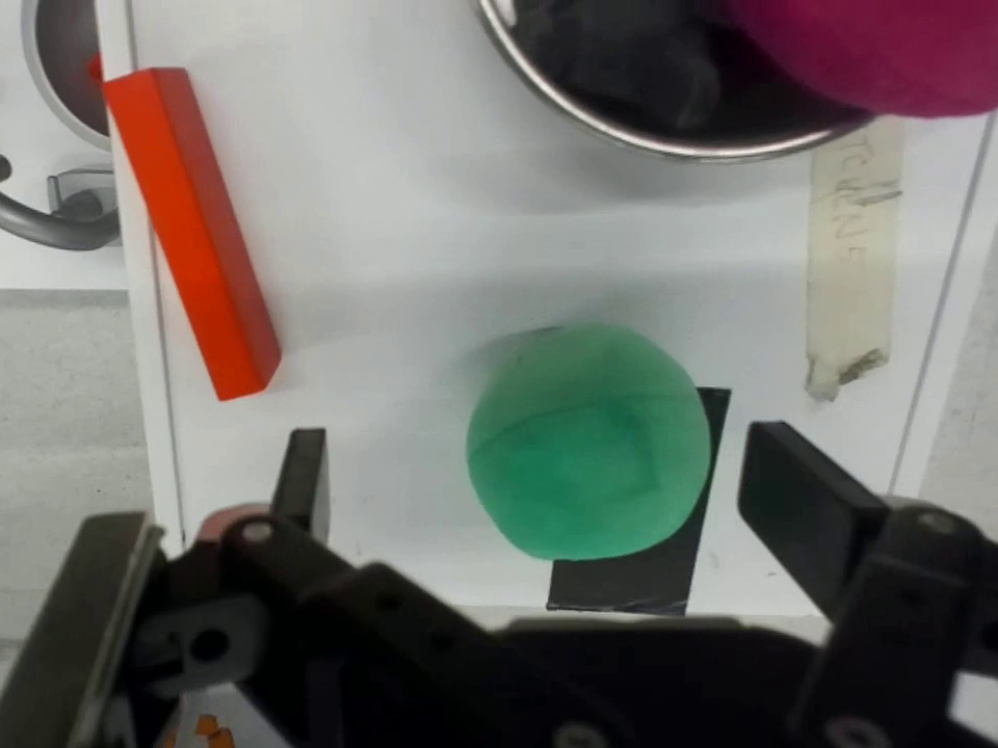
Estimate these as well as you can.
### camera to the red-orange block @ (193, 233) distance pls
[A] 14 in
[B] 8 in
[B] 8 in

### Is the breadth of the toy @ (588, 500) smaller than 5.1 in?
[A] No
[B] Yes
[B] Yes

